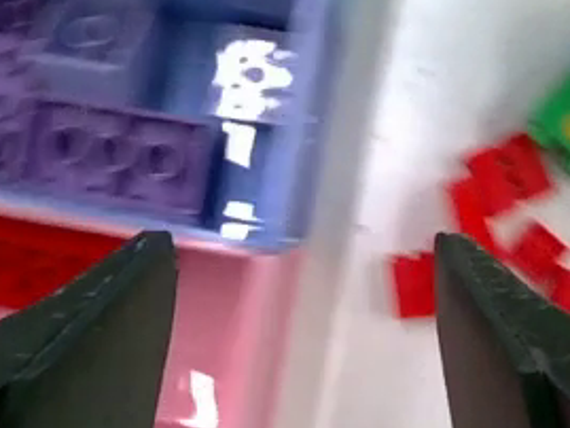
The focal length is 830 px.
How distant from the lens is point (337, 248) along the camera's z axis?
0.956 ft

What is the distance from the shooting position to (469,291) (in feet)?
0.37

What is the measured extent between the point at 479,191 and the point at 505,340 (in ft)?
0.61

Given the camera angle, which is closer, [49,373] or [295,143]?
[49,373]

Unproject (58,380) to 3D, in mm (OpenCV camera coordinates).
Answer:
(-25, 18, 94)

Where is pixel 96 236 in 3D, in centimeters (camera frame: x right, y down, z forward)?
(-5.9, 0.7, 26.7)

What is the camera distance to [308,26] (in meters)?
0.22

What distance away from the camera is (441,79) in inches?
11.25

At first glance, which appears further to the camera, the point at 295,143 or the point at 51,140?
the point at 51,140

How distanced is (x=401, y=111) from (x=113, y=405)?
0.19m

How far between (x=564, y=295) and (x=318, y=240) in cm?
8.5

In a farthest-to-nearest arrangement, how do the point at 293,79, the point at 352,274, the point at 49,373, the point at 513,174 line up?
the point at 352,274
the point at 513,174
the point at 293,79
the point at 49,373

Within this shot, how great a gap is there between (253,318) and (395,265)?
0.08 meters

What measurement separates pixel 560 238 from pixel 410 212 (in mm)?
52

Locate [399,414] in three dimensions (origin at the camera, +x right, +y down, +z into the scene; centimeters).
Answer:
(4.0, 6.9, 28.9)

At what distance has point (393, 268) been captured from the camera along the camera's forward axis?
0.28 m

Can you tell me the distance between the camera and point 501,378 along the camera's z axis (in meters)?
0.09

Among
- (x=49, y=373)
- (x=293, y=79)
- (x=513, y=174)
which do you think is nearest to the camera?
(x=49, y=373)

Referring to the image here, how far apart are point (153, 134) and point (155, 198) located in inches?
0.83

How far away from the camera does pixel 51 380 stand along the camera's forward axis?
9.1 cm

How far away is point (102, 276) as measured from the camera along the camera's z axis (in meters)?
0.12

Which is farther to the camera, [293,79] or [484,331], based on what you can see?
[293,79]

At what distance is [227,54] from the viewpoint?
273 mm
